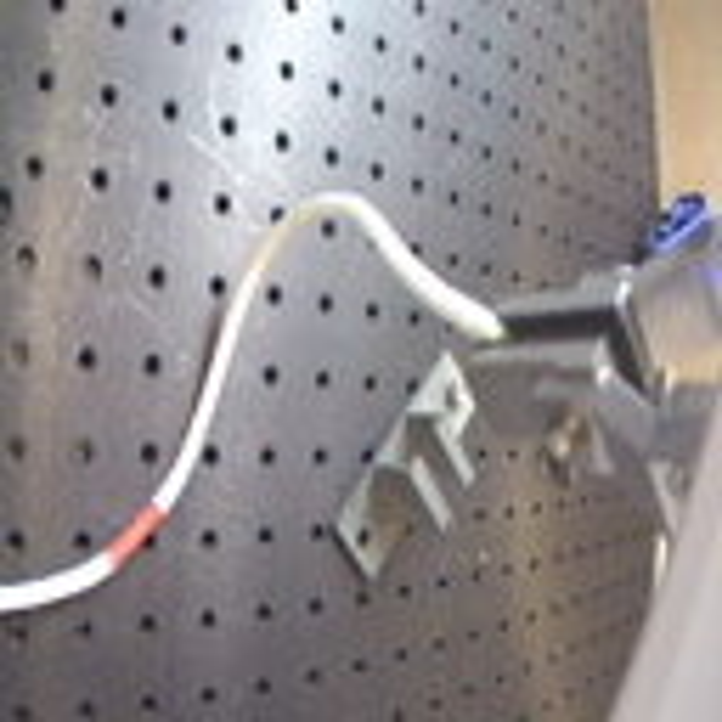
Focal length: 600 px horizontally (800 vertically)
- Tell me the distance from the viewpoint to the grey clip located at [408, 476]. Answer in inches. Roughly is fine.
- About 10 inches.
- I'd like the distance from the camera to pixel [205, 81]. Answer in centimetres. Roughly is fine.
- I'd say 22 centimetres.
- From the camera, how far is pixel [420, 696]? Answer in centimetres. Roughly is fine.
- Maybe 29 centimetres.
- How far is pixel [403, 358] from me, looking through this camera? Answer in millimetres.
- I'd say 281 millimetres.
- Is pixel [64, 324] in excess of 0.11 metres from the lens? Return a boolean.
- true
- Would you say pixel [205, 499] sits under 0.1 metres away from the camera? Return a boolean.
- false
